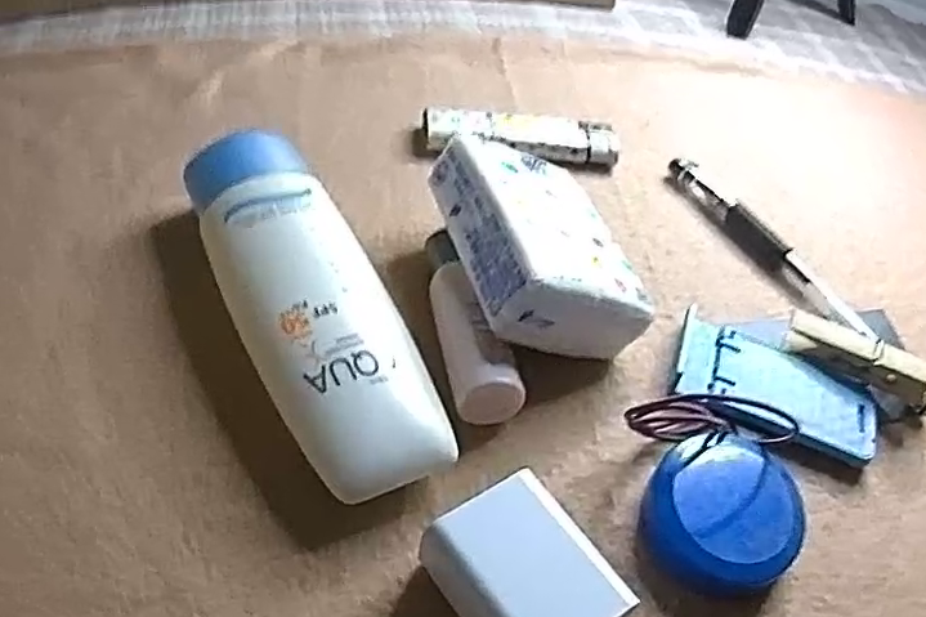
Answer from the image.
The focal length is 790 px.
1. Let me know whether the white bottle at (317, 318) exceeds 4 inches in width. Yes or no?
No.
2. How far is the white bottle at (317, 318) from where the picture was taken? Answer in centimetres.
22.6
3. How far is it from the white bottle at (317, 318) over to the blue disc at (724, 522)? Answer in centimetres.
13.0
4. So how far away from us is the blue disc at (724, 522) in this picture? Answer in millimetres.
208
